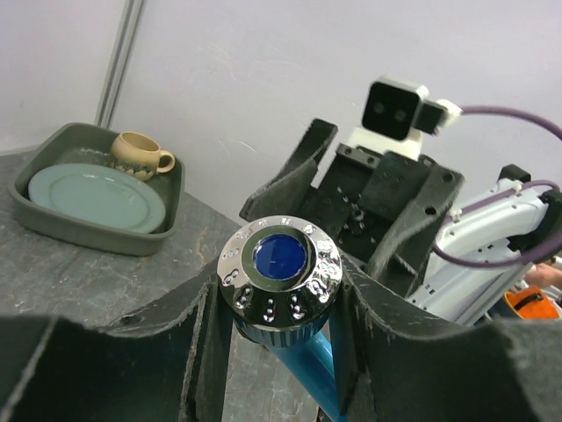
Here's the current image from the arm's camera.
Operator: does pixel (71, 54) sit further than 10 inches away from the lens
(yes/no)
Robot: yes
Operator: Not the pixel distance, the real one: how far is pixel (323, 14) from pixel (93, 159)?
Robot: 22.5 inches
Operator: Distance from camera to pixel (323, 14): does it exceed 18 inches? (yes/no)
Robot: yes
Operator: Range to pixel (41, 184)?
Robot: 22.3 inches
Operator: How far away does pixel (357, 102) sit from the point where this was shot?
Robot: 28.7 inches
